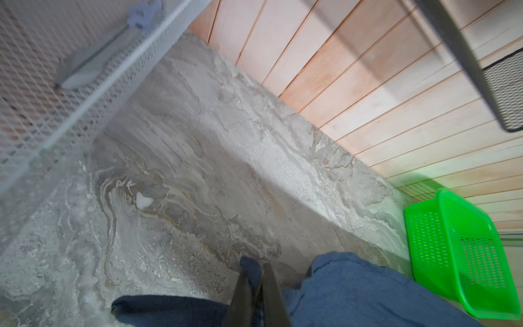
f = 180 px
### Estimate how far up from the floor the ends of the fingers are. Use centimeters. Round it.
19 centimeters

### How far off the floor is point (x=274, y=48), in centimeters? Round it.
7 centimeters

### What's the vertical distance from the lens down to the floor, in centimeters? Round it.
29 centimeters

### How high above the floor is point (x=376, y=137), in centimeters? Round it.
6 centimeters

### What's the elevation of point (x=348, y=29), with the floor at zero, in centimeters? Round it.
16 centimeters

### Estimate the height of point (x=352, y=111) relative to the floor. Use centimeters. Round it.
7 centimeters

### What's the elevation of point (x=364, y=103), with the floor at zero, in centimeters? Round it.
10 centimeters

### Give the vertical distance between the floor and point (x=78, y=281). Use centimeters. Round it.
0 centimeters

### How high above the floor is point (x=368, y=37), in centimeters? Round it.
17 centimeters

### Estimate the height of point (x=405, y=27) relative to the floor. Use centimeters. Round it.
21 centimeters

